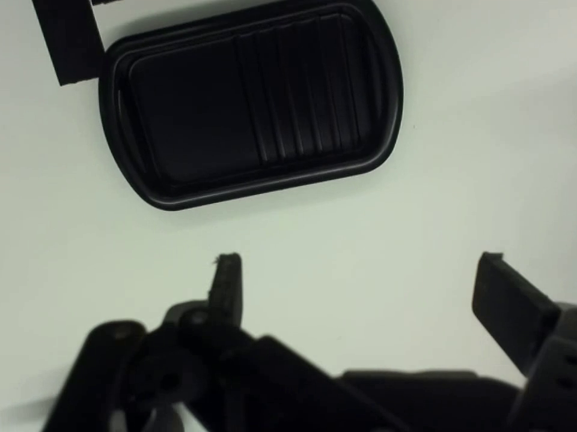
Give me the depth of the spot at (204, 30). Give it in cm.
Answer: 36.2
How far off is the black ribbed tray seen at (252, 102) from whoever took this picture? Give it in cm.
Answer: 39.9
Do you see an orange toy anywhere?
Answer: no
